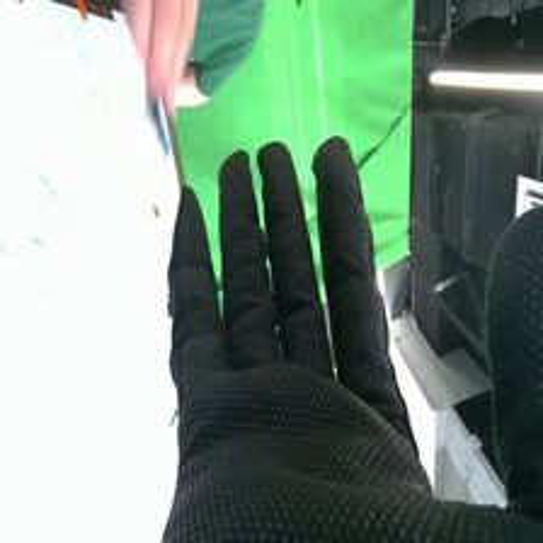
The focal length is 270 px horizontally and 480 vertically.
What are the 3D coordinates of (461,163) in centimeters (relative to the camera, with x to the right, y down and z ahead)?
(120.5, -38.1, 174.6)

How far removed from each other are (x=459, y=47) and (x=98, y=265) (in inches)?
85.42

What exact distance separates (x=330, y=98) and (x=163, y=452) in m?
1.141

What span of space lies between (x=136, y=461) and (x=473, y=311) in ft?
7.507

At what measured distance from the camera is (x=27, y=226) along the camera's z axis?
0.164m

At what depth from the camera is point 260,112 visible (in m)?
1.238

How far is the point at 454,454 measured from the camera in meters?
2.072

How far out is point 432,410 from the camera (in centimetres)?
207.0

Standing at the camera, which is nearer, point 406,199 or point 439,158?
point 406,199

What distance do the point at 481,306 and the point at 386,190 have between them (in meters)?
1.132

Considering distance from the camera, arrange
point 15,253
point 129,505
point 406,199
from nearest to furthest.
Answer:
point 15,253 < point 129,505 < point 406,199

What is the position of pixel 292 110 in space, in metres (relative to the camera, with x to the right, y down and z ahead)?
(0.080, -0.403, 1.233)

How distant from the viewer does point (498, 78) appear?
142.7cm

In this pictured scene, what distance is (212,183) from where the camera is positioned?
1312 millimetres

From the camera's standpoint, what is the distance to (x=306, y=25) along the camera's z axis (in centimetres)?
117.7

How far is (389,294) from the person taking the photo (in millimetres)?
2236

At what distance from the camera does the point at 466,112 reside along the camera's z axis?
172.5 centimetres

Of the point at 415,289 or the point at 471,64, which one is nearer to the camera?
the point at 471,64

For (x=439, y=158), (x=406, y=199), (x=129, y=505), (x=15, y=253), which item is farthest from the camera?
(x=439, y=158)

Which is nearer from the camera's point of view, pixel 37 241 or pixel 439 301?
pixel 37 241

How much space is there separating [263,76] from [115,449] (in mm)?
1140

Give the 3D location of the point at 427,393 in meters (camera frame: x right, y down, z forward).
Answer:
(1.200, 0.550, 2.129)

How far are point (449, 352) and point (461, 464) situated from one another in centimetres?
48.2
